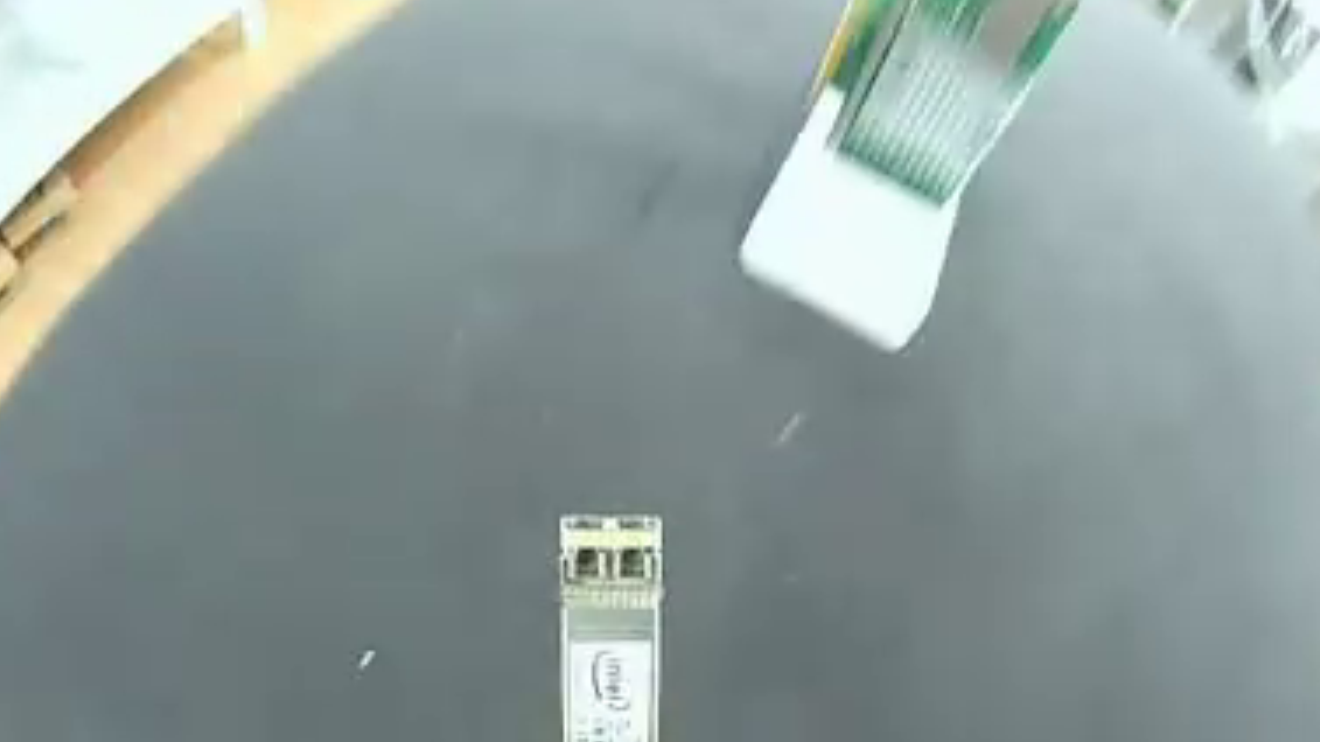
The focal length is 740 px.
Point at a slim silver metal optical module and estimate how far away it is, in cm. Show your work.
Position in the image: (610, 554)
Edges: (565, 700), (656, 700)
Apparent size = 656 - 565 = 91 px
Physical size ≈ 1.4 cm
Depth = focal length * physical size / apparent size = 740 * 1.4 / 91 = 11.4 cm
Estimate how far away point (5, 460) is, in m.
0.215
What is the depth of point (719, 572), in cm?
23.8
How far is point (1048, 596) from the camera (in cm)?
25.0
